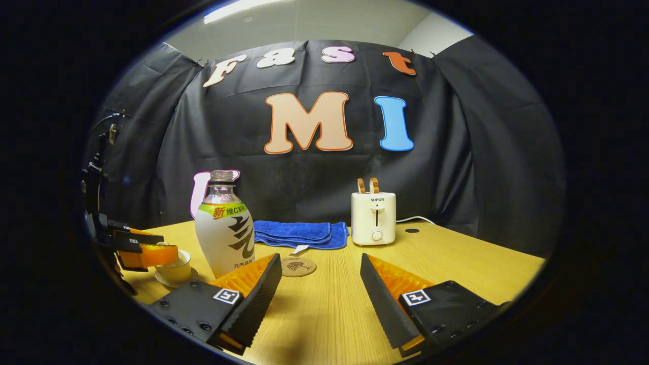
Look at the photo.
the coaster seen at column 298, row 266 z-depth	33.0 cm
camera range to the folded blue towel seen at column 298, row 233	52.1 cm
how much farther the spot at pixel column 432, row 185 is than the spot at pixel column 231, row 228	59.4 cm
farther object (the white toaster seen at column 374, row 217 | the spot at pixel column 331, row 78)	the spot at pixel column 331, row 78
the spot at pixel column 336, row 132 distance from lens	68.8 cm
sensor-to-spot at pixel column 352, row 116 distance	68.5 cm
